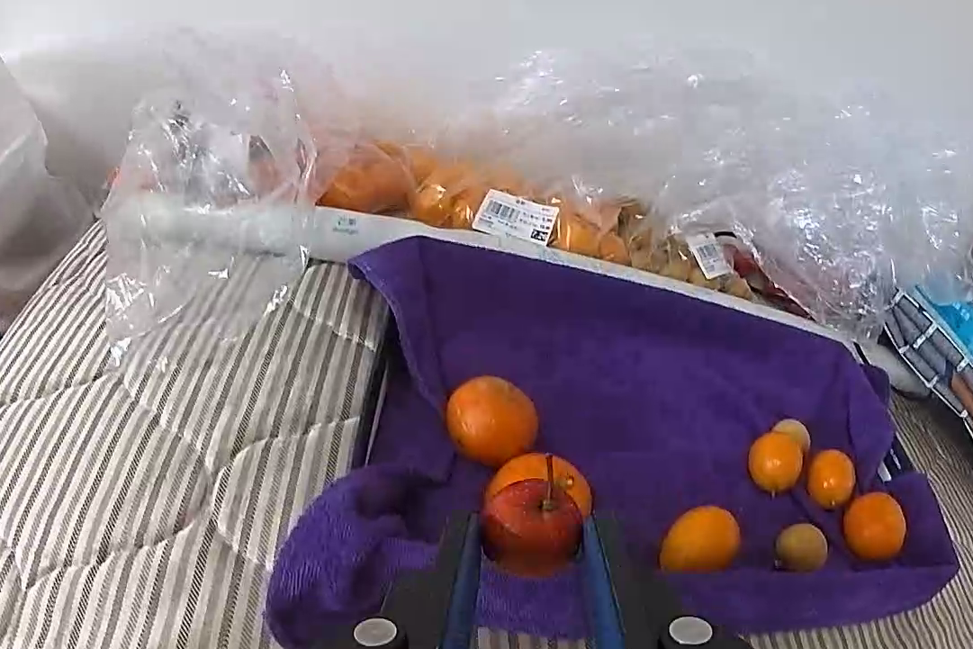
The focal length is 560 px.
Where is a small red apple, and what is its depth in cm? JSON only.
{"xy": [530, 518], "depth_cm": 11.8}
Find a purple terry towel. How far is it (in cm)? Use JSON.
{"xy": [655, 388], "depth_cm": 32.7}
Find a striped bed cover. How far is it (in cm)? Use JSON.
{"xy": [95, 522], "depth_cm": 17.5}
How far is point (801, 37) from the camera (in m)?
0.395
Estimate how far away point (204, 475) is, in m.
0.212
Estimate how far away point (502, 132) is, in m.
0.406
